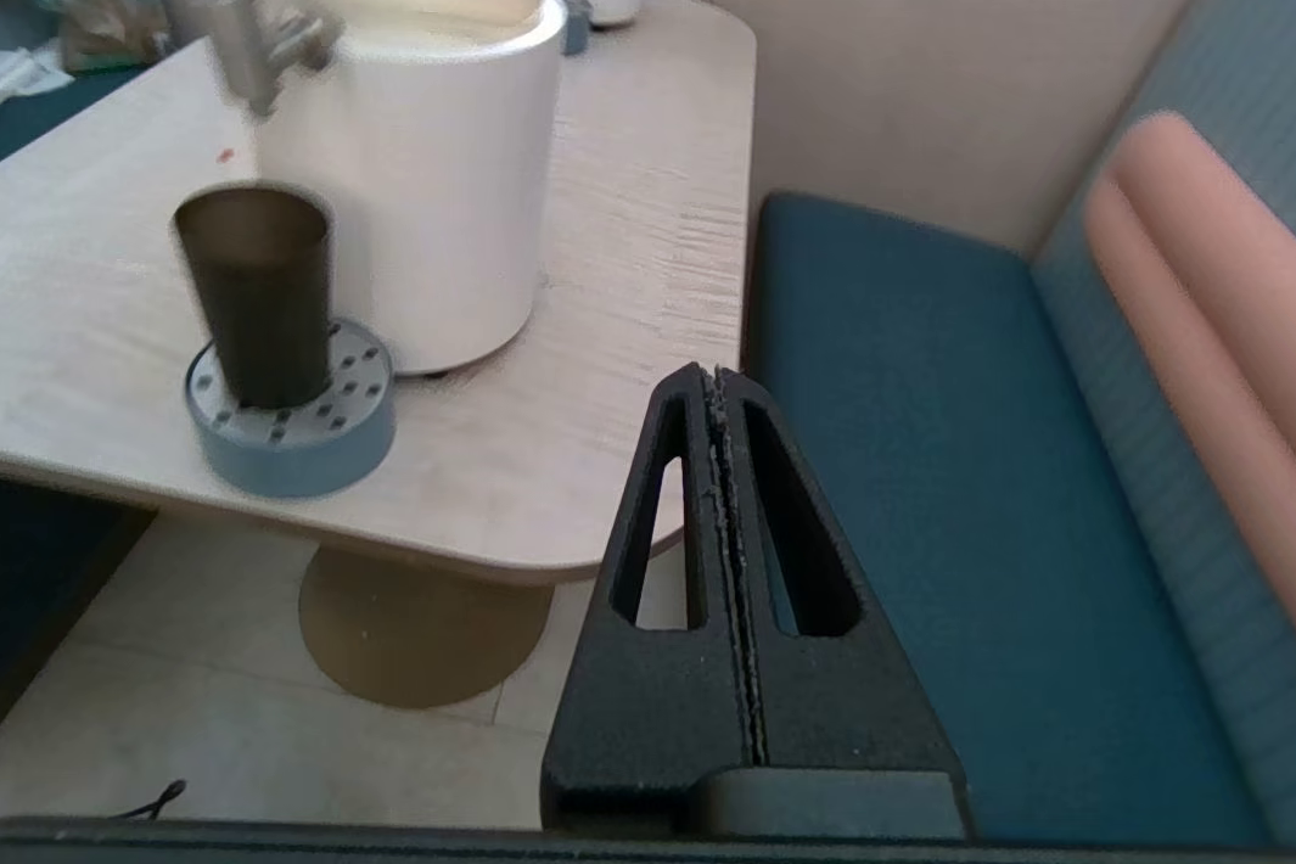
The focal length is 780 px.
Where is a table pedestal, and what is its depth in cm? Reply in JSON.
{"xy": [419, 634], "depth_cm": 122.6}
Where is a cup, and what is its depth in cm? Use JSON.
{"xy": [251, 226], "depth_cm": 42.8}
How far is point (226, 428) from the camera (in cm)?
44.8
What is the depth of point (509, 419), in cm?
55.7
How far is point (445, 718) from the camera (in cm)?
114.3
